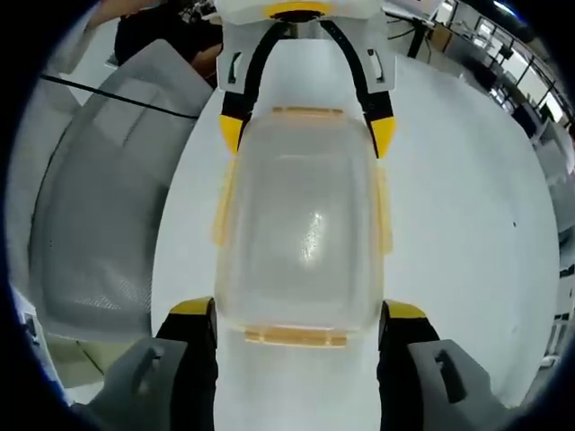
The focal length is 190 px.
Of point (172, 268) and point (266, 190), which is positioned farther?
point (172, 268)

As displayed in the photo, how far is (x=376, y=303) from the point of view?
111 mm

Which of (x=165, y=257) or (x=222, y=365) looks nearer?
(x=222, y=365)

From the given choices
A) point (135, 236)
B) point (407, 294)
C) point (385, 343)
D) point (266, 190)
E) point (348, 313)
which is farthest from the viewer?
point (135, 236)

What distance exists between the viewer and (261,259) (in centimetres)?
12.2

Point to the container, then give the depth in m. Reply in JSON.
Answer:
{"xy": [301, 229], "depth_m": 0.127}

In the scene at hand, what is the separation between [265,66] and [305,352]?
47.2cm

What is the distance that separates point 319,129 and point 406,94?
0.910 feet

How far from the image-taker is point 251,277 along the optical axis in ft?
0.390

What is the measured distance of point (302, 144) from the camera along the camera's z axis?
141mm

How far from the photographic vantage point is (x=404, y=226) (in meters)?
0.187

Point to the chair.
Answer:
(103,233)

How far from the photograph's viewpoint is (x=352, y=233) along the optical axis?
0.125 meters

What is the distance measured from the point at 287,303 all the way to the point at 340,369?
118 millimetres

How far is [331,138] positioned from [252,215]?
8.6 cm

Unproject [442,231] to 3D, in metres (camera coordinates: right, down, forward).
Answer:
(0.182, 0.016, 0.183)

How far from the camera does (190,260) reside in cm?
18.7

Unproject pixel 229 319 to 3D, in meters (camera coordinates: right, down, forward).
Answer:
(-0.044, 0.068, 0.110)

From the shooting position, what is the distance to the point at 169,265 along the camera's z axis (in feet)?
0.611
